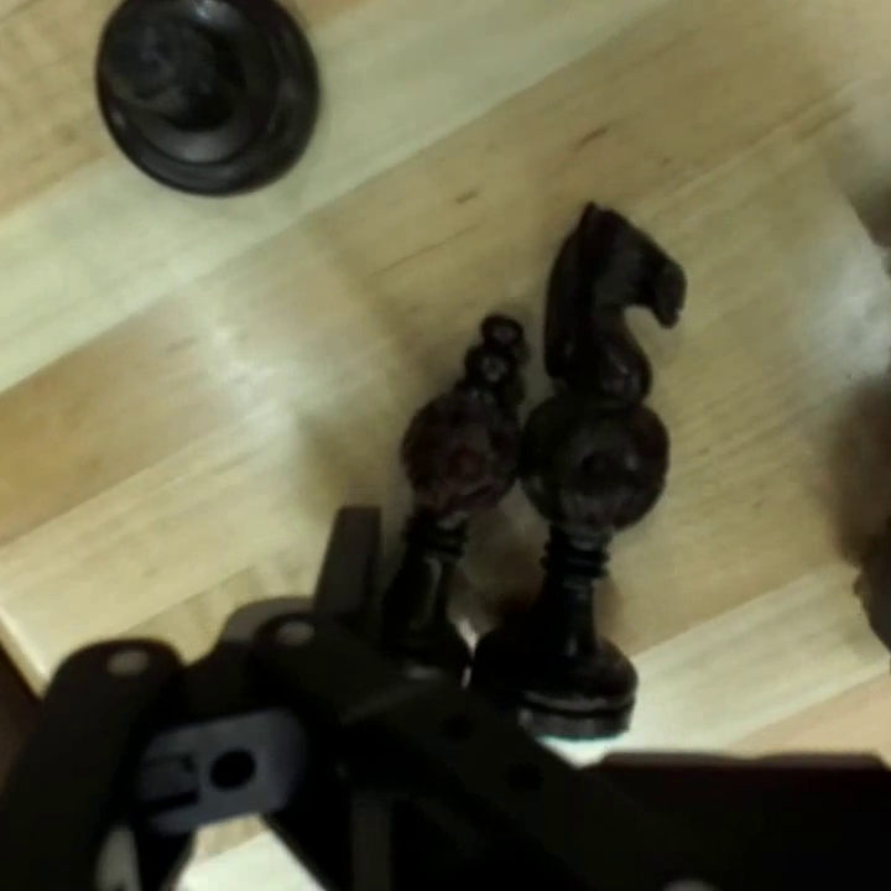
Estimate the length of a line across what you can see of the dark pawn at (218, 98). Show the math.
Physical span ~ 3.6 cm
Edge pixels: (98, 98), (319, 98)
Span in pixels = 319 - 98 = 221 px
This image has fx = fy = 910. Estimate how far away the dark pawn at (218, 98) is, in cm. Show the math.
Depth = focal length * physical span / span in pixels = 910 * 3.6 / 221 = 14.8 cm
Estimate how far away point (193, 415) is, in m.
0.175
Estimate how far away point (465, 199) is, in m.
0.164
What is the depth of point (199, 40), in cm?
13.1
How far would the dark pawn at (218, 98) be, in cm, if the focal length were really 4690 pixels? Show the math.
Depth = focal length * physical span / span in pixels = 4690 * 3.6 / 221 = 76.4 cm
